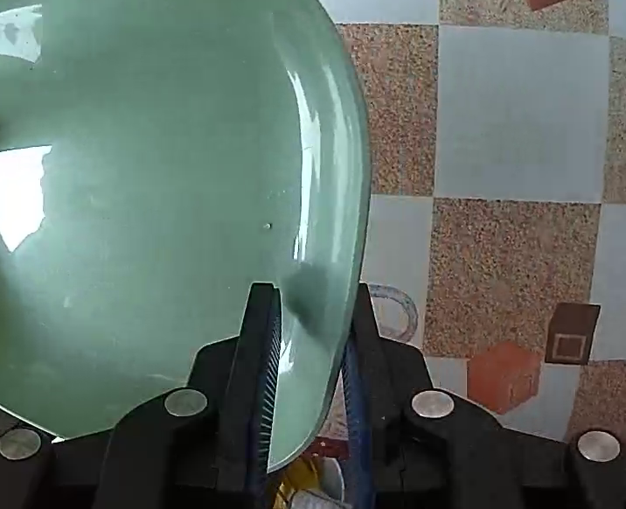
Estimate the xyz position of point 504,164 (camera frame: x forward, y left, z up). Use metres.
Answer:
(0.152, -0.057, 0.025)

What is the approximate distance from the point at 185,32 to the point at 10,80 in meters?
0.054

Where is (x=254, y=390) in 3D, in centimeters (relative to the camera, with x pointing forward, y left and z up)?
(8.2, 0.9, -2.1)

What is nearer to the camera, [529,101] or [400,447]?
[400,447]

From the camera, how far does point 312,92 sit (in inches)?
4.33

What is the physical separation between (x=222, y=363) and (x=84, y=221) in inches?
2.55

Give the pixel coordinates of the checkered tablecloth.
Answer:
[606,106]

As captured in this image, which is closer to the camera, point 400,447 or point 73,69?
point 400,447

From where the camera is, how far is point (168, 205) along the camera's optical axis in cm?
12.6

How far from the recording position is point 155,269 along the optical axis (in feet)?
0.433

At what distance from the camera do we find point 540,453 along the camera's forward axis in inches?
2.77

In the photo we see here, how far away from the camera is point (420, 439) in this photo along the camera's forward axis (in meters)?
0.073

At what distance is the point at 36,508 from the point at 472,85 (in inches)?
5.73

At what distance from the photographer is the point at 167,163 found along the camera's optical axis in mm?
122

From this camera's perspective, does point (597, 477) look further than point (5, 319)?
No

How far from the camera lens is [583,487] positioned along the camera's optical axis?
0.059 meters

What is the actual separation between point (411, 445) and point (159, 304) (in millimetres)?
82

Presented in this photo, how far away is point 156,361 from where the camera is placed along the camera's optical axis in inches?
5.54

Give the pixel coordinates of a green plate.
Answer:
(125, 158)
